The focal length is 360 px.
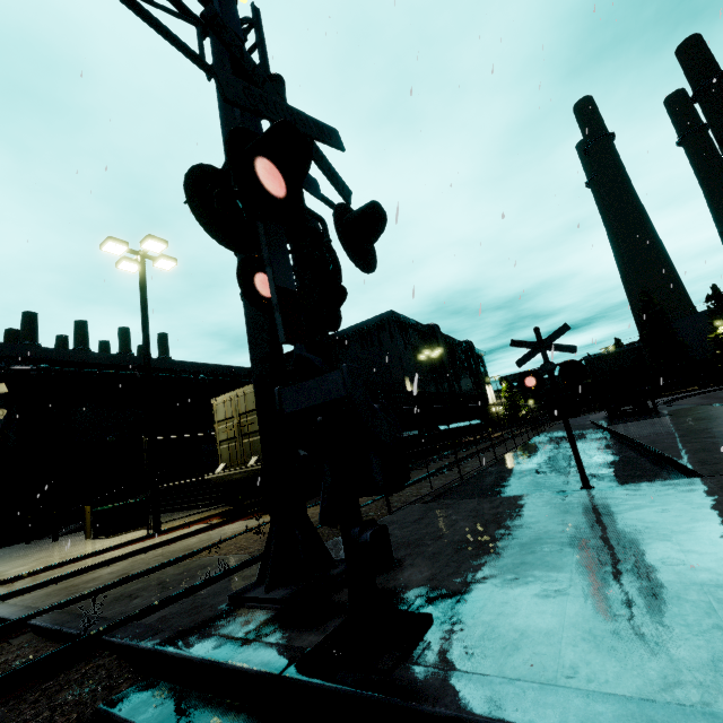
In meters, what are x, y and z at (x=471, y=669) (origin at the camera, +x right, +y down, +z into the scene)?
(0.64, 1.79, 2.10)

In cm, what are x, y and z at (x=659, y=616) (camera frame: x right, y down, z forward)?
(185, 159, 225)

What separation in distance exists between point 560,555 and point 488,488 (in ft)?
18.0

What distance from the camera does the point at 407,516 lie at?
654cm

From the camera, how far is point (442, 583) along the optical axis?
133 inches

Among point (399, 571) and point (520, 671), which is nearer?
point (520, 671)

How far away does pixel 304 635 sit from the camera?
9.52 feet

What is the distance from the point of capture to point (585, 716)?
5.26 feet

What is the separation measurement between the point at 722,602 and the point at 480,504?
4228mm

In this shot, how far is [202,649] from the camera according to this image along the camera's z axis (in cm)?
296

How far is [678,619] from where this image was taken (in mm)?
2182

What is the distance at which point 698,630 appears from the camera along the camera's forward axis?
205cm

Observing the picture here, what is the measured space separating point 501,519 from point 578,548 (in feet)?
5.47

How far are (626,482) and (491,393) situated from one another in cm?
6905

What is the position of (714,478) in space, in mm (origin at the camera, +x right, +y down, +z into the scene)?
(4955, 1641, 5074)

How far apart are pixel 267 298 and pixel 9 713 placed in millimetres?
4027

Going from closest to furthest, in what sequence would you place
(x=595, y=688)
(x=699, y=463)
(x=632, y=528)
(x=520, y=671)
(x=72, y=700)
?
(x=595, y=688) < (x=520, y=671) < (x=72, y=700) < (x=632, y=528) < (x=699, y=463)

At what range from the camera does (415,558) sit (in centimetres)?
421

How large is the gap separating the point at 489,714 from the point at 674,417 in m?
19.3

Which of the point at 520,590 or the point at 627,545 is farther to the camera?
the point at 627,545

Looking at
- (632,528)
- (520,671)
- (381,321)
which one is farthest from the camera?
(381,321)

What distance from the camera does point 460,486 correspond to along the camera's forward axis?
9719 millimetres

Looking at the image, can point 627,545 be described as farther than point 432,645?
Yes
